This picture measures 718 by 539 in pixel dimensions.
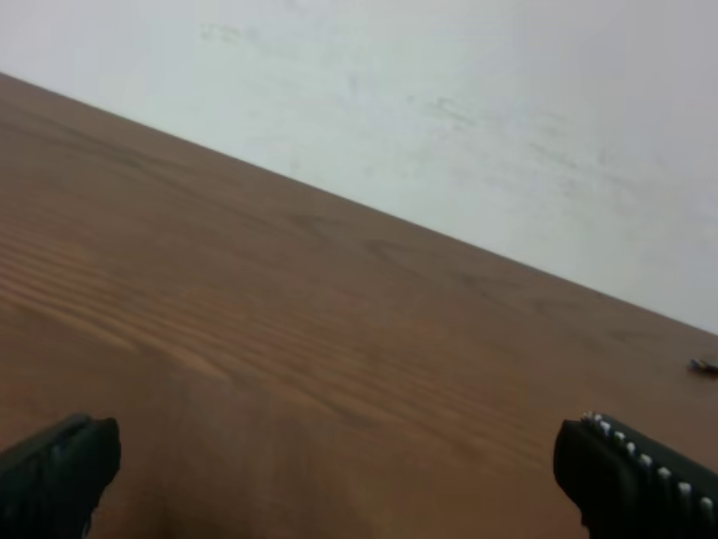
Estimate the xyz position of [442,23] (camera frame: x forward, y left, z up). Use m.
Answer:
(0.515, -0.087, 0.260)

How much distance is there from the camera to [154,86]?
0.553 m

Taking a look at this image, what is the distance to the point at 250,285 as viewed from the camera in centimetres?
39.7

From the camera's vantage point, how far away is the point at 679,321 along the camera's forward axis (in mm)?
693

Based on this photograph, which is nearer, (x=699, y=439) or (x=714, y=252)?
(x=699, y=439)

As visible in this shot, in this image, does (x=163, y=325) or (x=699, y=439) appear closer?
(x=163, y=325)

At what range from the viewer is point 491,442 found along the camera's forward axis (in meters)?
0.351

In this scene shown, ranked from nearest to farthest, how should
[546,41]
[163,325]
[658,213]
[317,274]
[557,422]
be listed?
1. [163,325]
2. [557,422]
3. [317,274]
4. [546,41]
5. [658,213]

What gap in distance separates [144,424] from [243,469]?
59 mm

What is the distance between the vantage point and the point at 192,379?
29.7 cm

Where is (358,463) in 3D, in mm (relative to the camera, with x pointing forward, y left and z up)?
(293, 1, -117)

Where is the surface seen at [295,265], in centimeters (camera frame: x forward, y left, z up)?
(44.5, 5.9, 0.3)

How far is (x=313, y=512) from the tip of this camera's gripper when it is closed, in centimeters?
18.8

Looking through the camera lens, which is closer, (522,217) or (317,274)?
(317,274)

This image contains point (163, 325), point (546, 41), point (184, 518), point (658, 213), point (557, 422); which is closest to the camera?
point (184, 518)

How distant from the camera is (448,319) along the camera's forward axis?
1.531ft

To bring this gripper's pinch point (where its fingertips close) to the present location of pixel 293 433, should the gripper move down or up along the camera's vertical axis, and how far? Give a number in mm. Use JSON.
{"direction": "down", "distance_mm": 66}

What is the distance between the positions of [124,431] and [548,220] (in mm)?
539

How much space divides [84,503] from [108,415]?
0.640ft

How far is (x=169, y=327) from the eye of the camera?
32.5 cm

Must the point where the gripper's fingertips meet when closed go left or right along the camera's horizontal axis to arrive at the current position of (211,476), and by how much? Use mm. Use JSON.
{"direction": "left", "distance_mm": 73}

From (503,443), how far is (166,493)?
9.16 inches

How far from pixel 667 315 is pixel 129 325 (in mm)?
695

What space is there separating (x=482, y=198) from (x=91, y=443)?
1.876 feet

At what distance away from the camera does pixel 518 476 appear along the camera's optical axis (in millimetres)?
334

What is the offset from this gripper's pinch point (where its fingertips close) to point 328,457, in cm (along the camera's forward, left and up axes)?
(19.3, 1.4, -7.8)

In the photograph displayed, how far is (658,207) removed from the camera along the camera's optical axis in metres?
0.611
